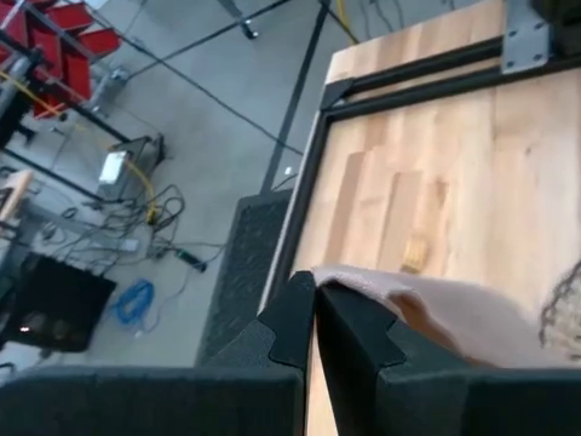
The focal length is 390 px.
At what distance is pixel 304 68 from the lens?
7.764 feet

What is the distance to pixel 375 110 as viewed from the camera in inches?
26.07

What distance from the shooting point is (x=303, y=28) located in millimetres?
2607

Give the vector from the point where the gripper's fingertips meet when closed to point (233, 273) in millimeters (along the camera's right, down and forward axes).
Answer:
(-154, 120, 886)

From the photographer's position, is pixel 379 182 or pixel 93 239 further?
pixel 93 239

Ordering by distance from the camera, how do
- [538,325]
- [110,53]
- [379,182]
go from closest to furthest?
[538,325] → [379,182] → [110,53]

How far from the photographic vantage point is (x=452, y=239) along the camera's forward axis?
0.489 meters

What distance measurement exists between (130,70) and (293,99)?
107.03 inches

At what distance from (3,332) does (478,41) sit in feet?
7.973

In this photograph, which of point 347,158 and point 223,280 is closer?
point 347,158

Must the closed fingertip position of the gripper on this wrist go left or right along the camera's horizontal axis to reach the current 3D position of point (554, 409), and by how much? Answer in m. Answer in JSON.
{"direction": "right", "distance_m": 0.017}

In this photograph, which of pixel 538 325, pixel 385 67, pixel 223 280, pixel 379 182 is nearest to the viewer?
pixel 538 325

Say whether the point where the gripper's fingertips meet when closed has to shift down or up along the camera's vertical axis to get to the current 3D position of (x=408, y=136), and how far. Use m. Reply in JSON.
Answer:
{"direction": "up", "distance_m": 0.144}

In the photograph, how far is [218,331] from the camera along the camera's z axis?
92.8 centimetres

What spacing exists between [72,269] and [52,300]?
200 millimetres

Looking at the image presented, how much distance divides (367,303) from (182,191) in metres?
2.548

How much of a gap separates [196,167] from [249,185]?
58.7cm

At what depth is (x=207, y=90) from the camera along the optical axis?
296.7 cm

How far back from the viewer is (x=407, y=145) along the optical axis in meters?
0.595

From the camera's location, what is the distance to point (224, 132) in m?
2.562

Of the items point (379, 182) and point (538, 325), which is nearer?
point (538, 325)

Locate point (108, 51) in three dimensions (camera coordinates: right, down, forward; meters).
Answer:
(-1.912, -1.745, 4.037)

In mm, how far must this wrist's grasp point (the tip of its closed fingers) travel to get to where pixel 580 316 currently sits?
388

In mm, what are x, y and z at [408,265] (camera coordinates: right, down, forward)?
(150, 61, 503)

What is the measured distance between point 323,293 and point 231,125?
2.569 meters

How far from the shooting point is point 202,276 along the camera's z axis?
2021 millimetres

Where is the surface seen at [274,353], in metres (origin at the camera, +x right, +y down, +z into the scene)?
(-0.003, 0.021, 0.062)
